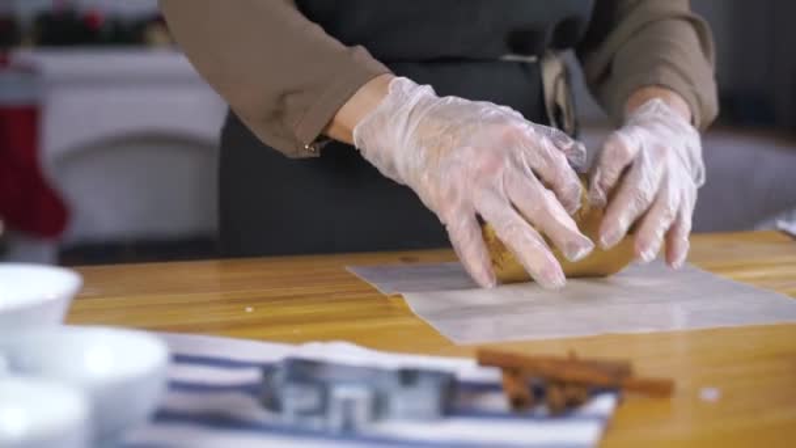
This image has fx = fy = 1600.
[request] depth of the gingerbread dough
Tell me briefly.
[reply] Close to 109.1 cm.
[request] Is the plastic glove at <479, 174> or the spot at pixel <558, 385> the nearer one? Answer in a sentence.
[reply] The spot at pixel <558, 385> is closest.
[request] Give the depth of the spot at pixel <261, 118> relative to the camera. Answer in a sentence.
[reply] I'd estimate 115.1 cm.
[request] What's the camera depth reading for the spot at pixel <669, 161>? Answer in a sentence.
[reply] The camera is 112.3 cm from the spot at pixel <669, 161>.
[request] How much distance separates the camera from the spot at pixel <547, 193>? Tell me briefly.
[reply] Roughly 101.6 cm from the viewpoint.
